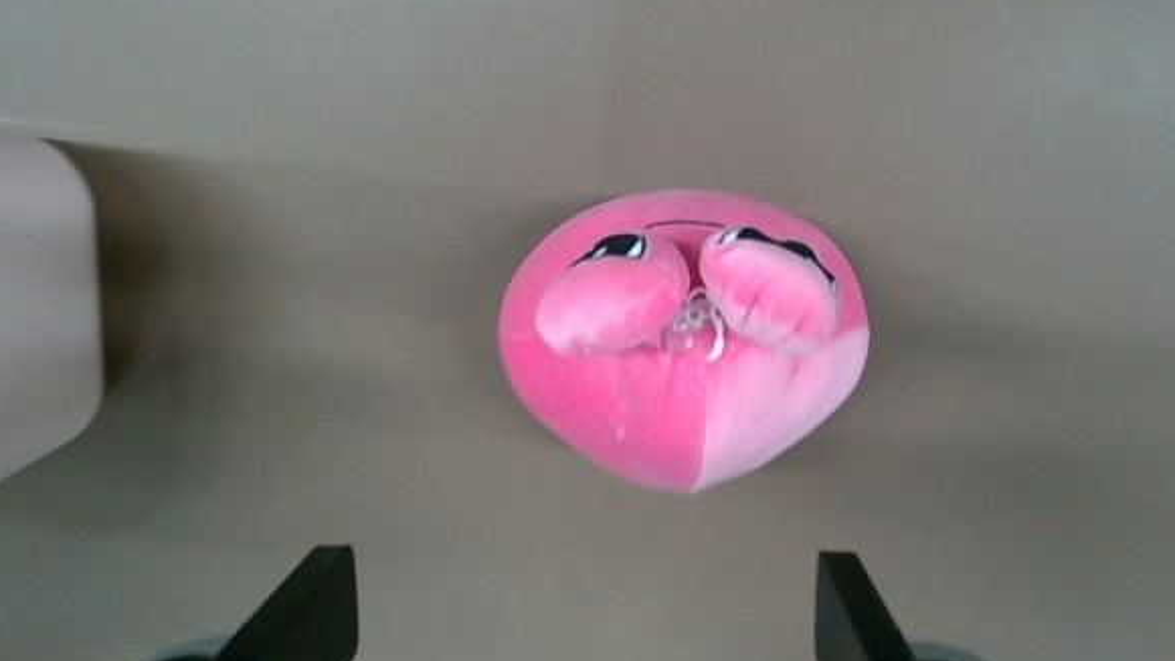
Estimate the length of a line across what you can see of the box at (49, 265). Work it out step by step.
Real span ≈ 17.7 cm
Endpoints: (49, 144), (49, 451)
Span in the image = 451 - 144 = 307 px
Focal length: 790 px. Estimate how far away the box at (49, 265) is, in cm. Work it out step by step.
Depth = focal length × real span / span in the image = 790 × 17.7 / 307 = 45.5 cm
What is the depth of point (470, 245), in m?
0.462
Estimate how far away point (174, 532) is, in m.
0.516
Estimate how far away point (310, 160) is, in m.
0.459
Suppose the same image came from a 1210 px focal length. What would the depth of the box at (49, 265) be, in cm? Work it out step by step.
Depth = focal length × real span / span in the image = 1210 × 17.7 / 307 = 69.8 cm
